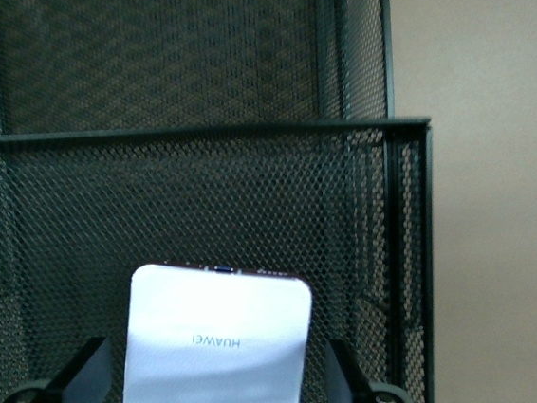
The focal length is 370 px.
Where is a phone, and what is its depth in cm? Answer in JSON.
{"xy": [214, 356], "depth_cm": 14.7}
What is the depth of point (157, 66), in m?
0.271
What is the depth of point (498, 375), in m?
0.310
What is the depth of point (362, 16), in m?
0.180
